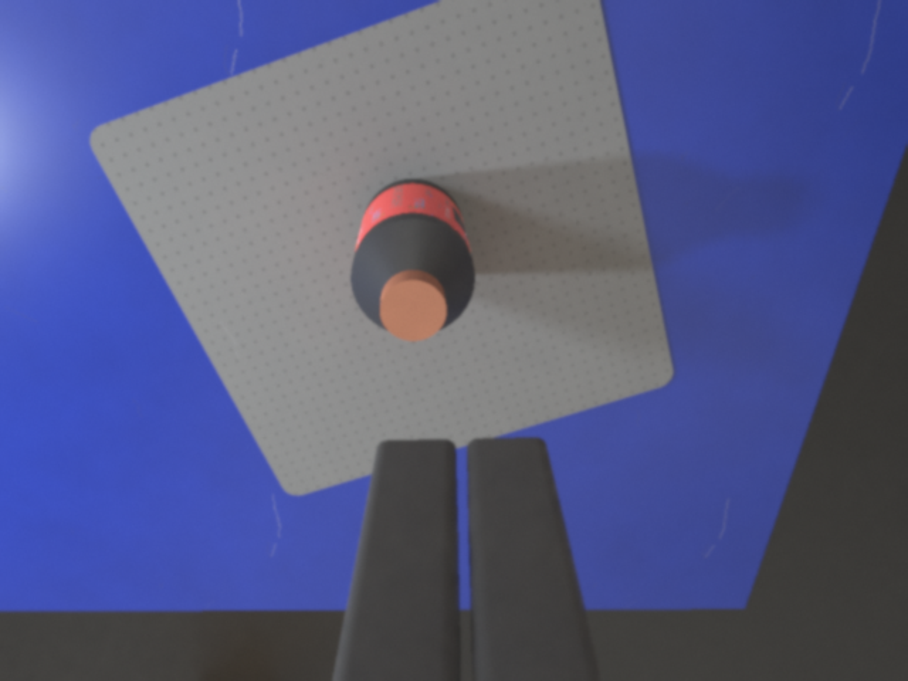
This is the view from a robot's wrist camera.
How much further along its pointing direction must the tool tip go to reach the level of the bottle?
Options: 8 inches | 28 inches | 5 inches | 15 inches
8 inches
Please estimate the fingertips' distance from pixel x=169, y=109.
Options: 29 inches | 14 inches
14 inches
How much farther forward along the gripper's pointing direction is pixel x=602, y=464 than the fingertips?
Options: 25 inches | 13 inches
13 inches
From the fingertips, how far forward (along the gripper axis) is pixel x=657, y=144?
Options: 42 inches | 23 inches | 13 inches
13 inches
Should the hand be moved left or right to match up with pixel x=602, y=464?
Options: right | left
right
